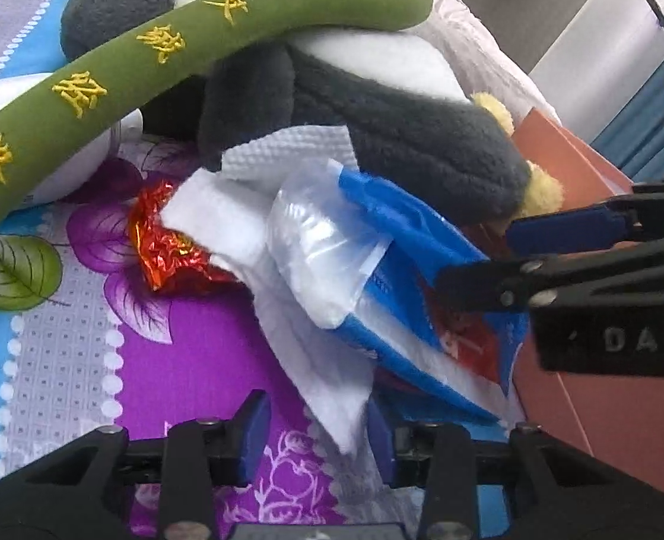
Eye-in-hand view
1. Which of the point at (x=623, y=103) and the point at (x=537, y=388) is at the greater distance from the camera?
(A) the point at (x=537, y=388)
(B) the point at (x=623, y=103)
B
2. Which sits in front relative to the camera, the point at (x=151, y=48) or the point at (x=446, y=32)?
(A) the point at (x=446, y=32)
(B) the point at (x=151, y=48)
B
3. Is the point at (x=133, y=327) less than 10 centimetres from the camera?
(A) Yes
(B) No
B
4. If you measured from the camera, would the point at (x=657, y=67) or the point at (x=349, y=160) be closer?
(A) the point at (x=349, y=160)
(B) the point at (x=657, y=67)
A
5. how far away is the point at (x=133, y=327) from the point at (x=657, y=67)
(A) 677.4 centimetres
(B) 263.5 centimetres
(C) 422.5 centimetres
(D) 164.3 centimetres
B
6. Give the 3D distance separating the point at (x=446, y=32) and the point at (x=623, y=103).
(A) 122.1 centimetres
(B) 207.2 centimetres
B
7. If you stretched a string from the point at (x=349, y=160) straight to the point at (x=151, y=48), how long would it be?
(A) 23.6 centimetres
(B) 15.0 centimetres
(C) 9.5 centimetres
C
